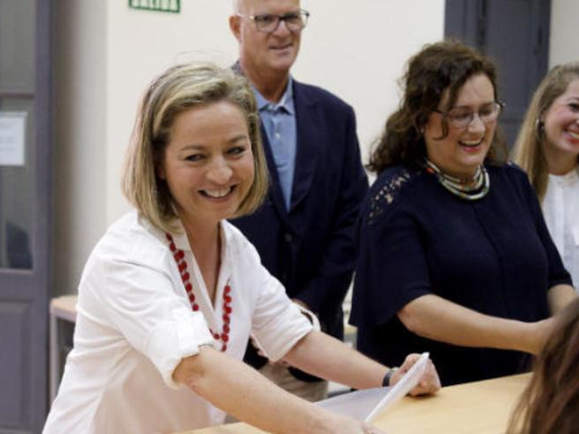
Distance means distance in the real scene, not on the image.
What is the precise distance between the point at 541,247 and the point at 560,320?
151cm

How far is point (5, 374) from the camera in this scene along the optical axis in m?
4.50

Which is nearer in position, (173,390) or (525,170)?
(173,390)

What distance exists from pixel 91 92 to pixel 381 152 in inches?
86.1

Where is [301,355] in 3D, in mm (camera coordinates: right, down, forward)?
(26, 302, 2184)

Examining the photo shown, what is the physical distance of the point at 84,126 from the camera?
4.48m

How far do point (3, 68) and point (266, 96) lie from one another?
1.96 m

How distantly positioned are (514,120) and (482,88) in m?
4.24

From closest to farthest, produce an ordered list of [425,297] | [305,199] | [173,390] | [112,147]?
[173,390]
[425,297]
[305,199]
[112,147]

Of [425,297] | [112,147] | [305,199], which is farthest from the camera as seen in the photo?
[112,147]

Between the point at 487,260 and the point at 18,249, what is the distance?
275 cm

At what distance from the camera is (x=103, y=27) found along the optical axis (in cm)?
432

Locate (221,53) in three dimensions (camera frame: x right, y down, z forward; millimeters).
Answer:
(-300, -721, 4448)

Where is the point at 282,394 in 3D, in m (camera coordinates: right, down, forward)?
(-0.01, 0.30, 1.72)

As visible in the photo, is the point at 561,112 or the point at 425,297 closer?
the point at 425,297

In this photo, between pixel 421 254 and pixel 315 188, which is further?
pixel 315 188

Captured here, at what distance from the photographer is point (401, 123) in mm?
2499

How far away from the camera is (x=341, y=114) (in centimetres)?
310

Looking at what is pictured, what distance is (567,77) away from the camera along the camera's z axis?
303 centimetres

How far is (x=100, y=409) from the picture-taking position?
1902mm

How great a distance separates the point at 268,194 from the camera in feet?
9.35

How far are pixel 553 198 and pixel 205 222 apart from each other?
132 centimetres

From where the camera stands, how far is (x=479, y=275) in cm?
235
